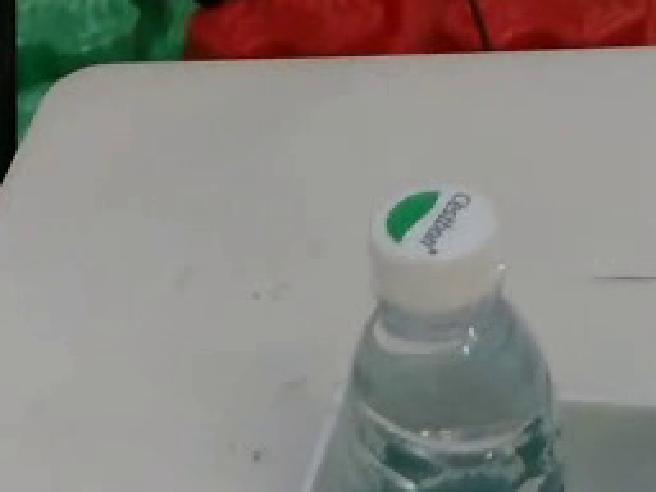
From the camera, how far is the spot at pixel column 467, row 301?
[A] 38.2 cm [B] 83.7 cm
A
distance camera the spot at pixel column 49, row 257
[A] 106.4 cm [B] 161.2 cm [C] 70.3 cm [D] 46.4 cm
C
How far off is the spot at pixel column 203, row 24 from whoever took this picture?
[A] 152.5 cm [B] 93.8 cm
B
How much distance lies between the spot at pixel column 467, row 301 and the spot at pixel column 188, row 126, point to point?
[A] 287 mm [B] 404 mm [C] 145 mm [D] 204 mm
B
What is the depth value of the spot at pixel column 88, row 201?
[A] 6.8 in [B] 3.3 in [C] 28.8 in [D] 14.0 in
C
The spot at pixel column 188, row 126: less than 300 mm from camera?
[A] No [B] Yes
A
